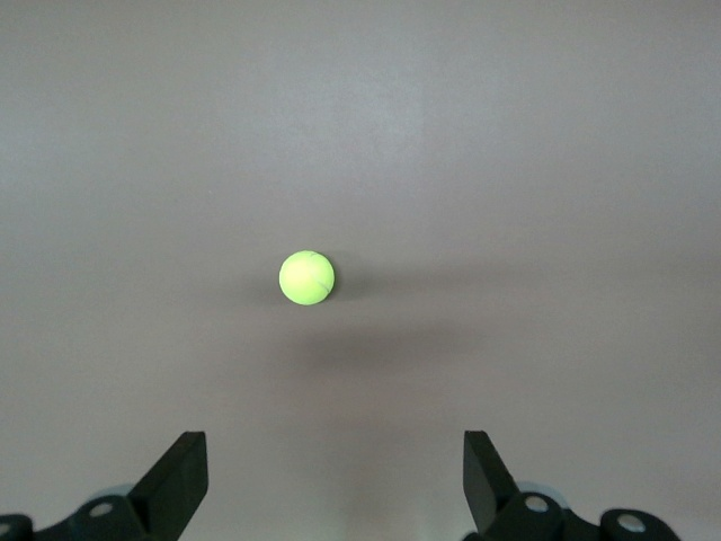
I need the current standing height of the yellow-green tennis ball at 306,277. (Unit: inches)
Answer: It stands 2 in high.
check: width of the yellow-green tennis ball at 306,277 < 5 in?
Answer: yep
